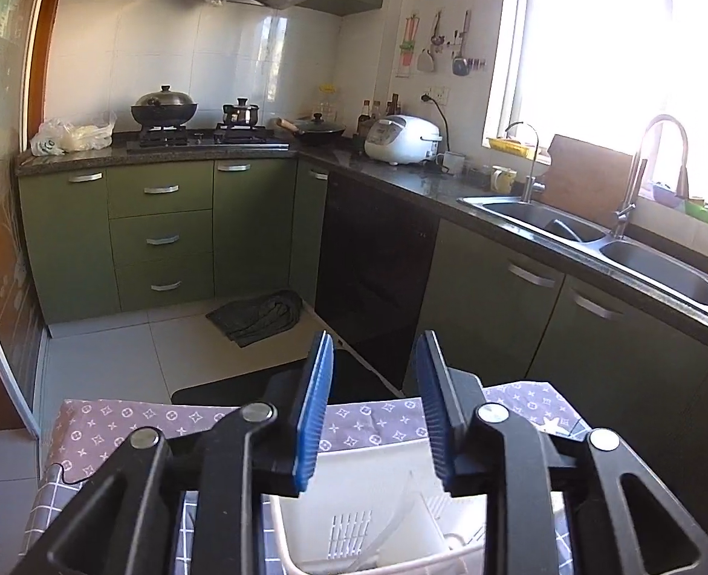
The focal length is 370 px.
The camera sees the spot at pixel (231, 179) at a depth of 1.49 m.
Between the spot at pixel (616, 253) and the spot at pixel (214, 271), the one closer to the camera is the spot at pixel (616, 253).
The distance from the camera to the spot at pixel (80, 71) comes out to 1.23 m.
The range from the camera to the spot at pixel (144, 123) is 1.35 m.
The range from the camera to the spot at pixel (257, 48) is 1.71 m.
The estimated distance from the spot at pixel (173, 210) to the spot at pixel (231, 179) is 0.28 m.
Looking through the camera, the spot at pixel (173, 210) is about 1.41 m away.
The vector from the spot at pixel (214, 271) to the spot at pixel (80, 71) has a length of 1.27 m.
